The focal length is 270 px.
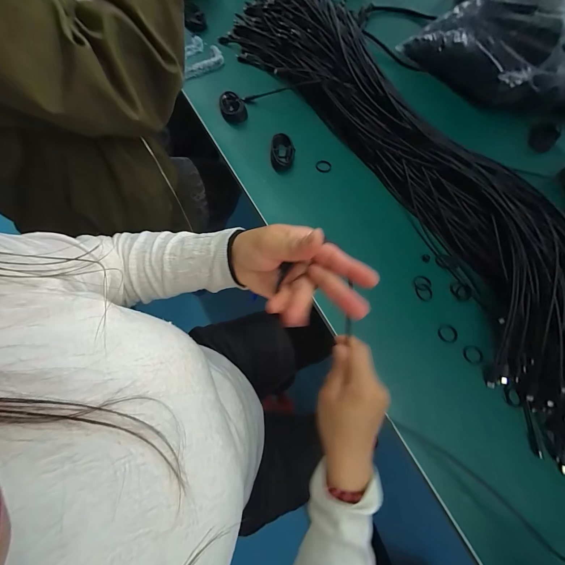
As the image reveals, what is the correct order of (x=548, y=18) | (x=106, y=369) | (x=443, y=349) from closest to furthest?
(x=106, y=369), (x=443, y=349), (x=548, y=18)

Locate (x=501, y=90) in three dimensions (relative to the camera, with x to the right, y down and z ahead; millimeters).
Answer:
(421, -369, 520)

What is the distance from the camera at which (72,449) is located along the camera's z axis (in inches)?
6.20

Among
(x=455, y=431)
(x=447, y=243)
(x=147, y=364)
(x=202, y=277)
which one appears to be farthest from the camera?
(x=447, y=243)

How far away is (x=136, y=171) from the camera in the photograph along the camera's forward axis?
538mm

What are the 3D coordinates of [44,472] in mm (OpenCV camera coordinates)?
(-128, 102, 146)

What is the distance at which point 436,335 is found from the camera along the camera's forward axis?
0.402 m

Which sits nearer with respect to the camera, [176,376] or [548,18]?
[176,376]

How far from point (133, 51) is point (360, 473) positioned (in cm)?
58.6

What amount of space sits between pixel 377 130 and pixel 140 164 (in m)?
0.450

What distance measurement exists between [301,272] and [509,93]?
619 millimetres

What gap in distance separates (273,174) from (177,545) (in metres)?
0.510

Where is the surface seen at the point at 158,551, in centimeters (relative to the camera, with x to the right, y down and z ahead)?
(-7.4, 16.0, 16.1)

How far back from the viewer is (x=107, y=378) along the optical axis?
18.8 centimetres

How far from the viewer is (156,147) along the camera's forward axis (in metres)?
0.544

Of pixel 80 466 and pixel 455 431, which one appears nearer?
pixel 80 466

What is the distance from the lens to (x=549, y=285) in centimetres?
35.5

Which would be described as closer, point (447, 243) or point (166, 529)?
point (166, 529)

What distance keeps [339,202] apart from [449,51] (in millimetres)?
415

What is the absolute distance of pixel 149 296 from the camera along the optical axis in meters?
0.350

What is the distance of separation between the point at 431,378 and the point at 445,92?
1.989 feet

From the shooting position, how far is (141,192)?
56.3cm

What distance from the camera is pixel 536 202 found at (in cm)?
40.3
